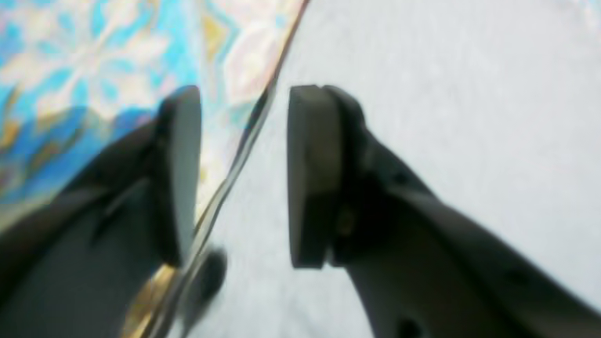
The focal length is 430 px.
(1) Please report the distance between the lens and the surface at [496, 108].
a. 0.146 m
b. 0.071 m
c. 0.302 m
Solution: c
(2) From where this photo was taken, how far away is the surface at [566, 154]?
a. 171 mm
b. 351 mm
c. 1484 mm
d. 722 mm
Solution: b
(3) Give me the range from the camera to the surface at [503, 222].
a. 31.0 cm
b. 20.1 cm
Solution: a
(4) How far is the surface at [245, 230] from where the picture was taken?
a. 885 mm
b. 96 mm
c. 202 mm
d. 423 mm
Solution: c
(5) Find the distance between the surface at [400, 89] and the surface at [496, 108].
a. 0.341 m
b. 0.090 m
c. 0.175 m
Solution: b
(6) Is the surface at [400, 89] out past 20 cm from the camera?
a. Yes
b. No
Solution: a
